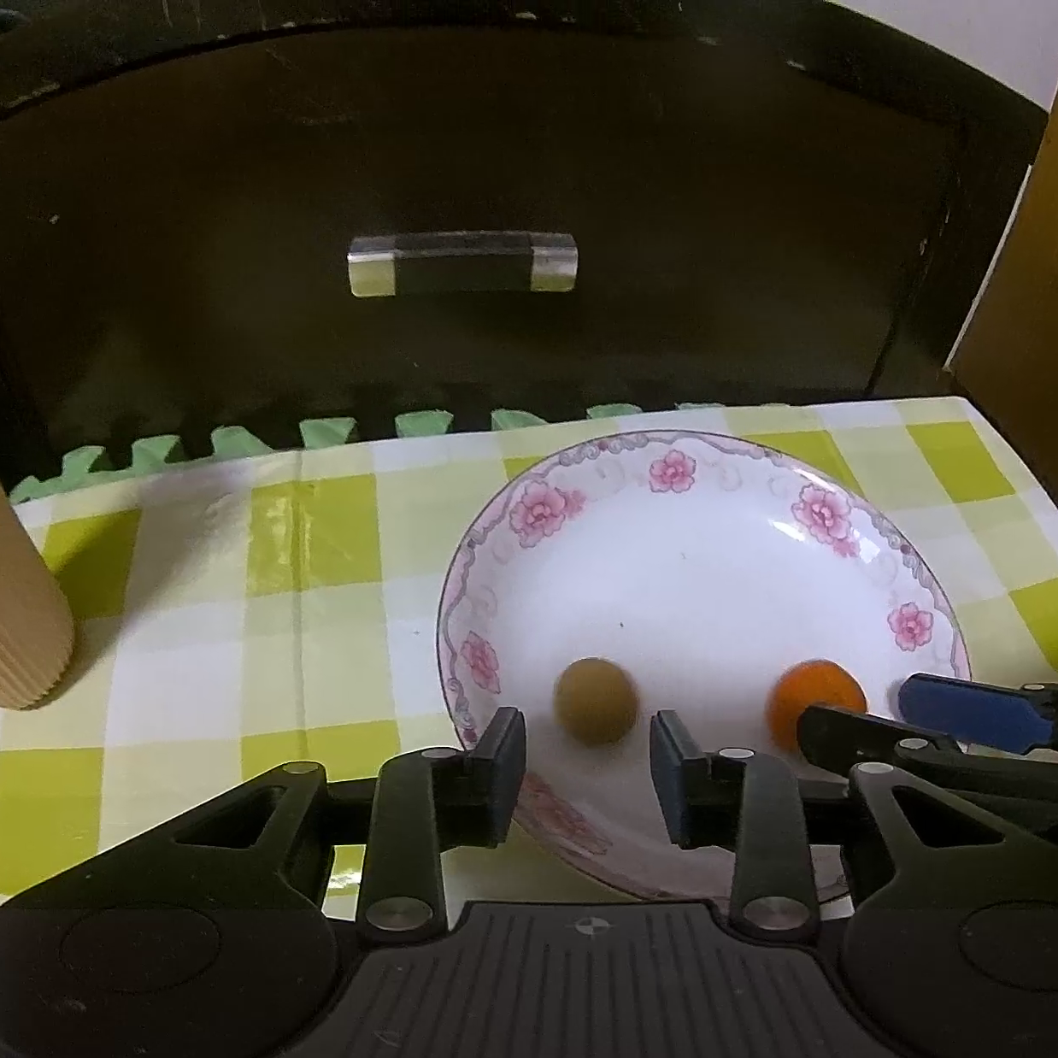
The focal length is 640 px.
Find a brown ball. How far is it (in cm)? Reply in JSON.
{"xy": [595, 696], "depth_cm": 20.4}
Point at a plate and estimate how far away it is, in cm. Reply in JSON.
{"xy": [700, 561], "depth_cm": 25.0}
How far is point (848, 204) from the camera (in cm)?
24.3
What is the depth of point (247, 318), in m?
0.233
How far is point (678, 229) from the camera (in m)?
0.246
